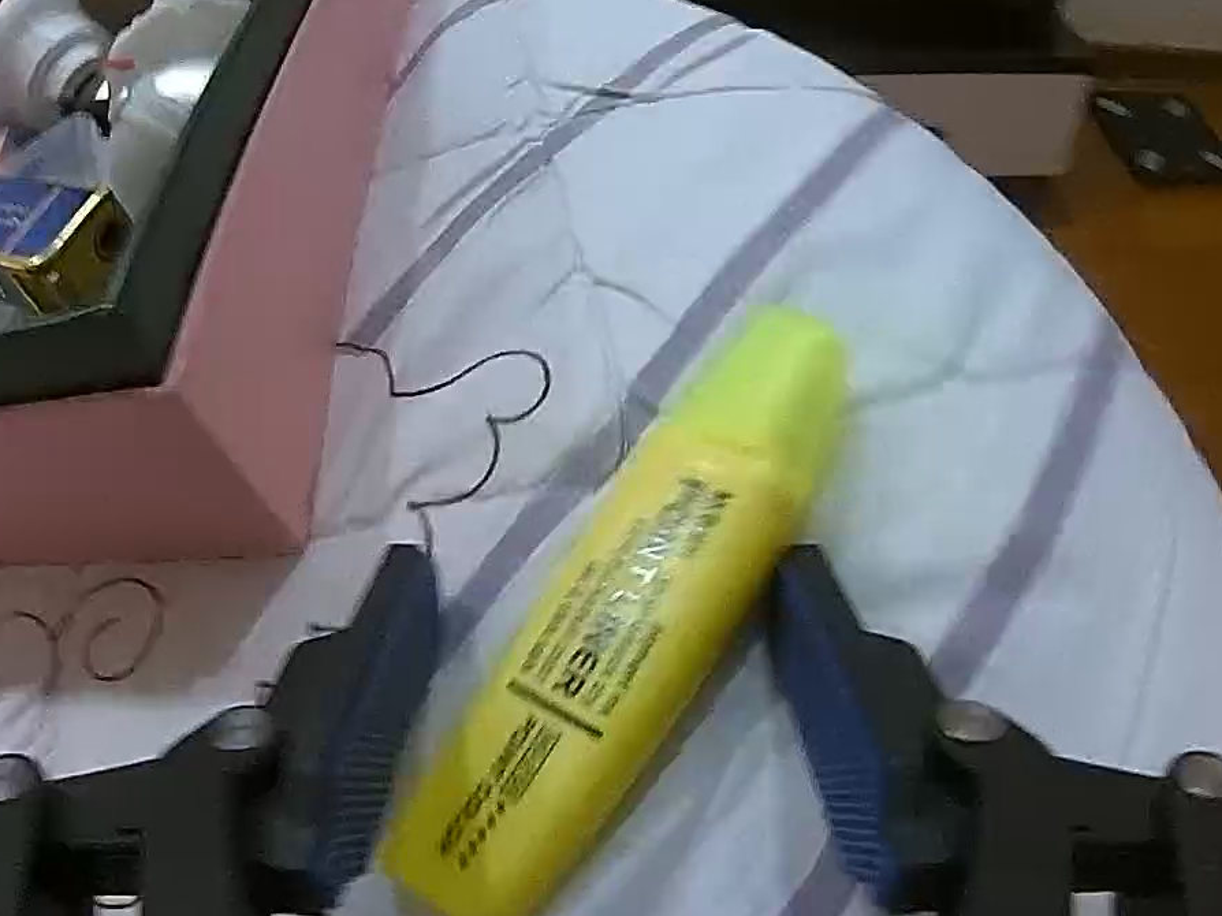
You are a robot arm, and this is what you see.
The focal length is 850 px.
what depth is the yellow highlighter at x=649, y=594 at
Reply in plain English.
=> The yellow highlighter at x=649, y=594 has a depth from the camera of 10.4 centimeters.
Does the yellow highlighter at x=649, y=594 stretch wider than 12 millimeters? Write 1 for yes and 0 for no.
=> 1
